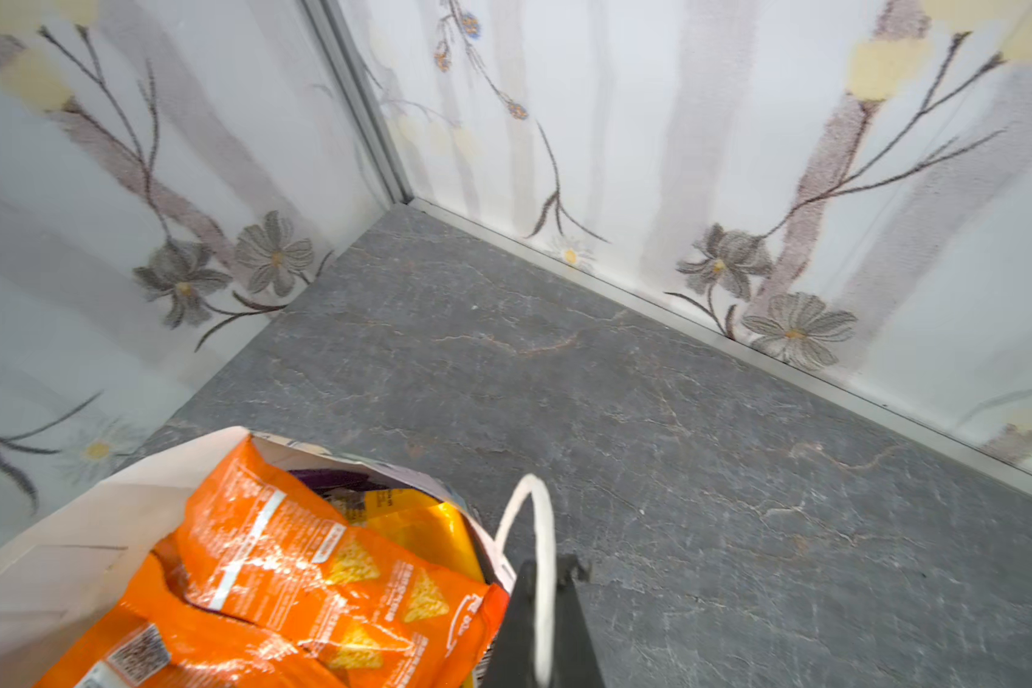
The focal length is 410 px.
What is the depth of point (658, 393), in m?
0.457
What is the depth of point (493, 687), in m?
0.065
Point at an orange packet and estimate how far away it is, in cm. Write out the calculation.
Pixel: (395, 621)
Edge pixels: (188, 501), (470, 669)
Apparent size = √((470 − 188)² + (669 − 501)²) = 328 px
Actual size ≈ 13.4 cm
Distance = focal length × actual size / apparent size = 410 × 13.4 / 328 = 16.8 cm
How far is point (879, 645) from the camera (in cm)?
33.2
